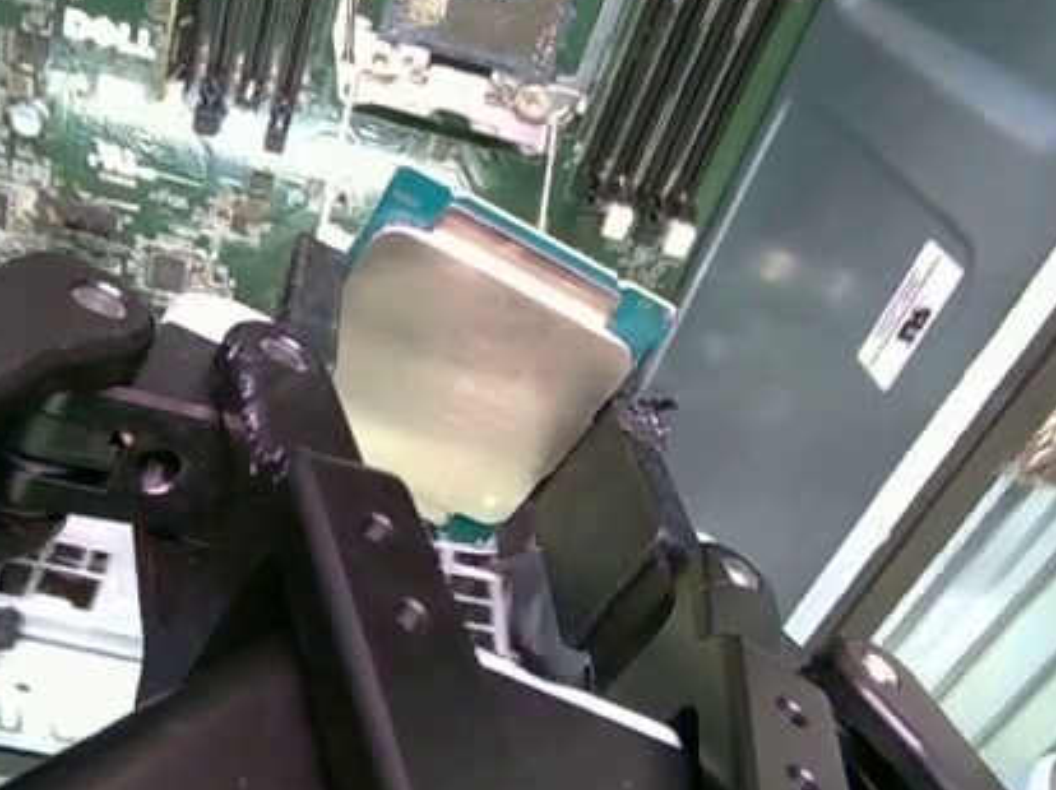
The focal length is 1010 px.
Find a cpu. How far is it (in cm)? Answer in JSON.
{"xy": [470, 368], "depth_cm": 14.1}
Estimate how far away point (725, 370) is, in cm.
29.1
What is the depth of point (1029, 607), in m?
0.445
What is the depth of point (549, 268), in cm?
13.7
